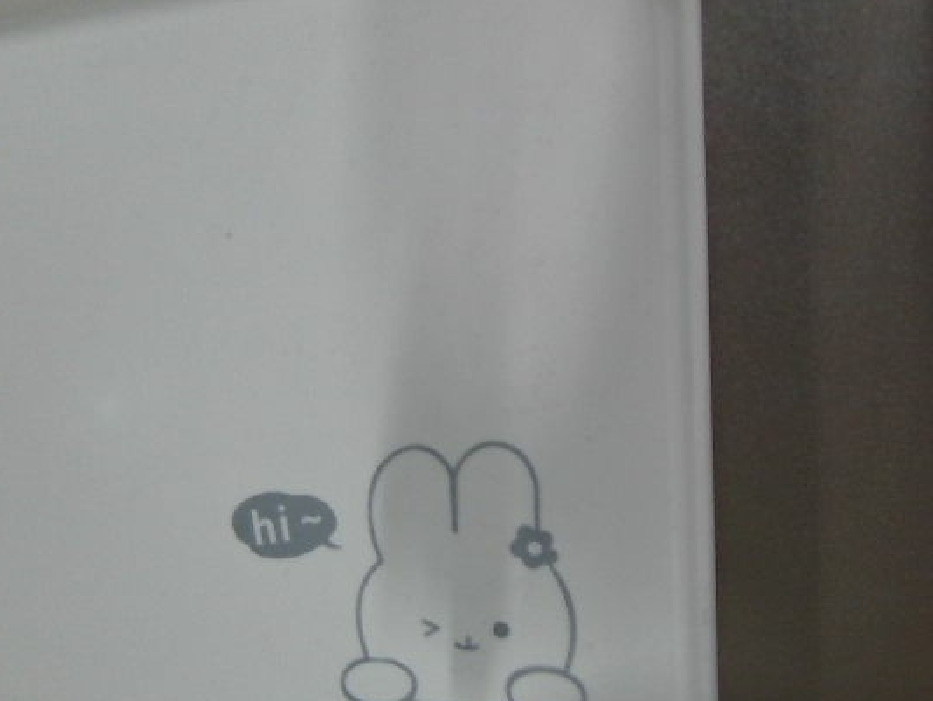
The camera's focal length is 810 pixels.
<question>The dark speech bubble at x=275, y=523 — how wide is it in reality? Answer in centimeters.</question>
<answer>1.5 centimeters</answer>
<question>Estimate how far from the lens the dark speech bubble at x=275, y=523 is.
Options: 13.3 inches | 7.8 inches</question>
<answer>7.8 inches</answer>
